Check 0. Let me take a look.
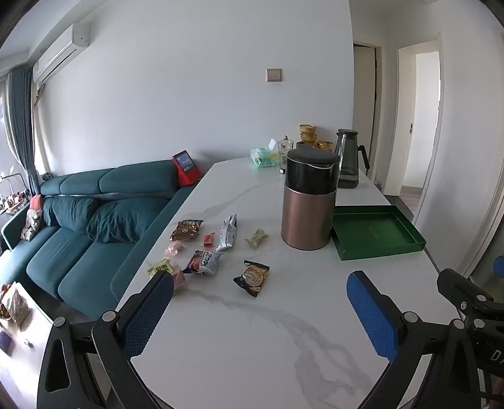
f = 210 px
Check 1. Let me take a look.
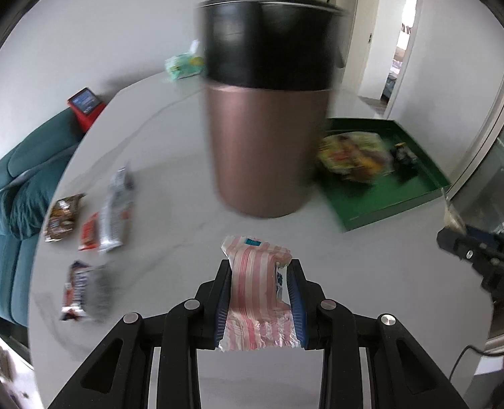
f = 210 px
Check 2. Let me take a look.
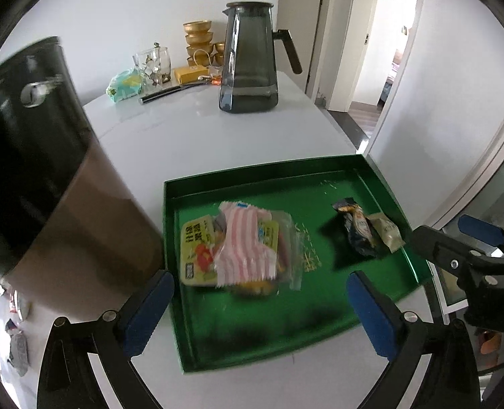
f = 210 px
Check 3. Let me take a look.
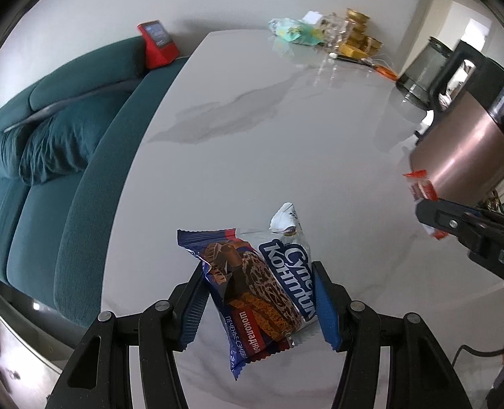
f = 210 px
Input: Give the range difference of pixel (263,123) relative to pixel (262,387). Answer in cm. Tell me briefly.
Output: Depth-wise, pixel (263,123) exceeds pixel (262,387) by 13.8 centimeters.
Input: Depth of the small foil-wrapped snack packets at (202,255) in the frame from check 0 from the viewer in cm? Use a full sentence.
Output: The small foil-wrapped snack packets at (202,255) in the frame from check 0 is at a depth of 47.7 centimeters.
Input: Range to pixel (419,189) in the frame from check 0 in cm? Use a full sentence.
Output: Pixel (419,189) in the frame from check 0 has a depth from the camera of 235.7 centimeters.
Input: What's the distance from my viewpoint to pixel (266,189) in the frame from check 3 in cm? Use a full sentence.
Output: In camera coordinates, pixel (266,189) in the frame from check 3 has a depth of 19.2 centimeters.
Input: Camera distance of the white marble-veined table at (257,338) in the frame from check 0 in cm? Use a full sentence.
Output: From the lens, the white marble-veined table at (257,338) in the frame from check 0 is about 32.1 centimeters away.
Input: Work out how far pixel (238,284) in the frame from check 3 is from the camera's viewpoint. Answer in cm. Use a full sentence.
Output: The camera sees pixel (238,284) in the frame from check 3 at a depth of 9.2 centimeters.
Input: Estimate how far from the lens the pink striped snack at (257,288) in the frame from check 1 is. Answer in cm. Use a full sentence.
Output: From where the picture was taken, the pink striped snack at (257,288) in the frame from check 1 is about 9.9 centimeters away.
